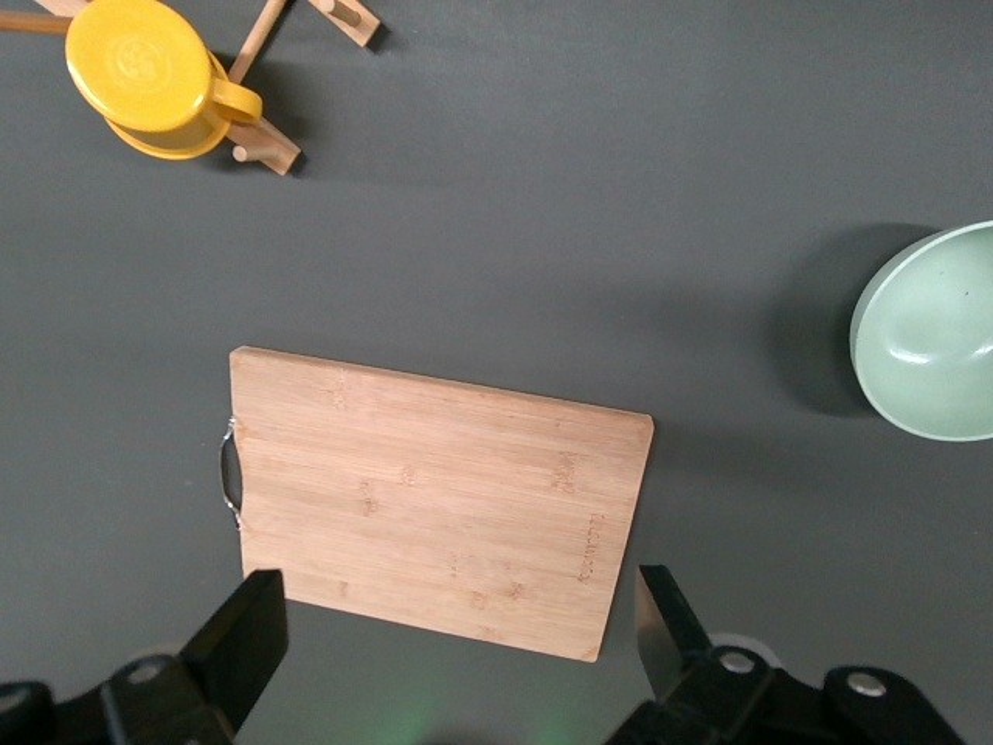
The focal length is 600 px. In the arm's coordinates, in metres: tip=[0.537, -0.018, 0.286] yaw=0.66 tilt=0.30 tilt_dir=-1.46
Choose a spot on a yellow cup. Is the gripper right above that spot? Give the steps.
Yellow cup: at (143, 69)
Where the gripper would land: (549, 330)
Error right in the picture ≈ -0.205 m
Error up in the picture ≈ 0.165 m
Picture right, in the arm's axes = (cos(yaw), sin(yaw)) = (cos(0.66), sin(0.66)) = (0.790, 0.613)
Picture up, in the arm's axes = (-sin(yaw), cos(yaw)) = (-0.613, 0.790)
Move = error right * picture right + error up * picture up = -0.205 * (0.790, 0.613) + 0.165 * (-0.613, 0.790) = (-0.263, 0.005) m
Goal = tip + move = (0.537, -0.018) + (-0.263, 0.005) = (0.274, -0.013) m
Distance to move = sqrt((-0.263)^2 + 0.005^2) = 0.263 m
Lined up (within 0.02 m)? 0.263 >= 0.02, so no
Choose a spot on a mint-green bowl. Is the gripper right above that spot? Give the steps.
Mint-green bowl: at (922, 322)
Where the gripper would land: (549, 330)
Error right in the picture ≈ 0.245 m
Error up in the picture ≈ 0.014 m
Picture right, in the arm's axes = (cos(yaw), sin(yaw)) = (cos(0.66), sin(0.66)) = (0.790, 0.613)
Picture up, in the arm's axes = (-sin(yaw), cos(yaw)) = (-0.613, 0.790)
Move = error right * picture right + error up * picture up = 0.245 * (0.790, 0.613) + 0.014 * (-0.613, 0.790) = (0.185, 0.161) m
Goal = tip + move = (0.537, -0.018) + (0.185, 0.161) = (0.722, 0.143) m
Distance to move = sqrt(0.185^2 + 0.161^2) = 0.245 m
Lined up (within 0.02 m)? 0.245 >= 0.02, so no
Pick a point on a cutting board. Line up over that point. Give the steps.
Cutting board: at (429, 503)
Where the gripper would land: (549, 330)
Error right in the picture ≈ -0.095 m
Error up in the picture ≈ -0.144 m
Picture right, in the arm's axes = (cos(yaw), sin(yaw)) = (cos(0.66), sin(0.66)) = (0.790, 0.613)
Picture up, in the arm's axes = (-sin(yaw), cos(yaw)) = (-0.613, 0.790)
Move = error right * picture right + error up * picture up = -0.095 * (0.790, 0.613) + (-0.144) * (-0.613, 0.790) = (0.013, -0.172) m
Goal = tip + move = (0.537, -0.018) + (0.013, -0.172) = (0.550, -0.190) m
Distance to move = sqrt(0.013^2 + (-0.172)^2) = 0.172 m
Lined up to begin with (within 0.02 m)? 0.172 >= 0.02, so no
